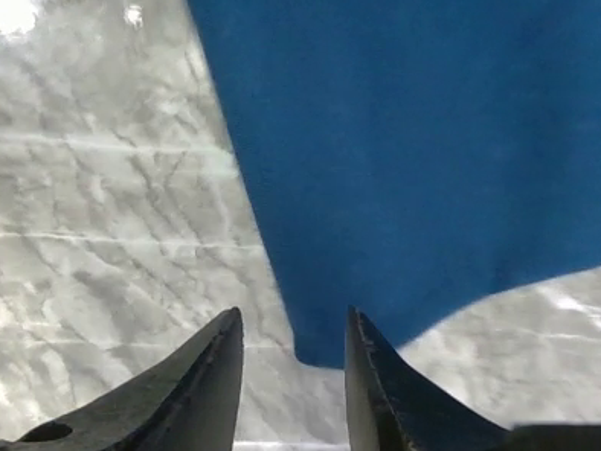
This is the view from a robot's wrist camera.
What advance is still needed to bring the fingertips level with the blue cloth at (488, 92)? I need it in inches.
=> Moving straight along its axis, the tool tip reaches the level of the blue cloth at (488, 92) after 2.5 inches.
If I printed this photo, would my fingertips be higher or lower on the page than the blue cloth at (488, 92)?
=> The fingertips are lower in the photo.
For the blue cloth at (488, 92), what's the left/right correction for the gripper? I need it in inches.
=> The side offset from the fingertips to the blue cloth at (488, 92) works out to 2.2 inches right.
